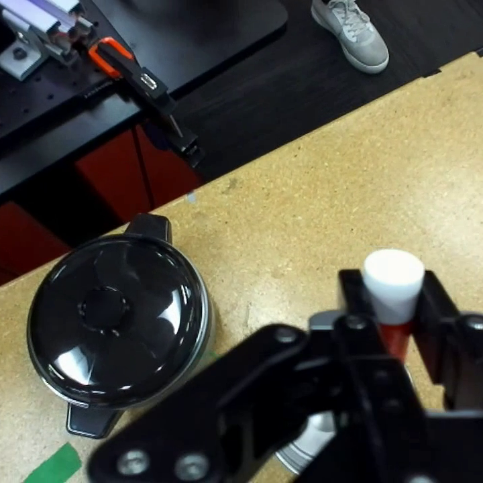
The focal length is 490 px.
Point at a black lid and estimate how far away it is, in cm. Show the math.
Pixel: (118, 309)
Endpoints: (58, 262), (174, 378)
Apparent size = √((174 − 58)² + (378 − 262)²) = 164 px
Real size ≈ 11.5 cm
Distance = focal length × real size ÷ apparent size = 490 × 11.5 ÷ 164 = 34.4 cm
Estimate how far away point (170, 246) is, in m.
0.354
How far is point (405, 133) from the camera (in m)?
0.461
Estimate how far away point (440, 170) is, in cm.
44.7
